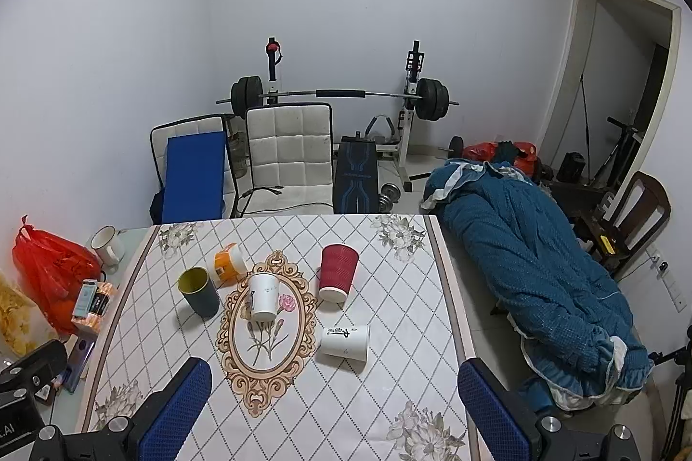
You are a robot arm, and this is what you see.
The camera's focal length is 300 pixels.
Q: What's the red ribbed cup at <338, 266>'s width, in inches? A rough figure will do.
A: Roughly 3 inches.
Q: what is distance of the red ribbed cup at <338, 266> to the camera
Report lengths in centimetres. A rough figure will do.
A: Roughly 64 centimetres.
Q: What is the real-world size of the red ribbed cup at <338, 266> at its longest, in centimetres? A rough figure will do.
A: Roughly 13 centimetres.
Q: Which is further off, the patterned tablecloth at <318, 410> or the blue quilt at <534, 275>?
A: The blue quilt.
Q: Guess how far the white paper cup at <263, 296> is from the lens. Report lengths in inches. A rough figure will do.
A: Roughly 24 inches.
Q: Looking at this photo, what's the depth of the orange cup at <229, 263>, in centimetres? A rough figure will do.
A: Roughly 65 centimetres.
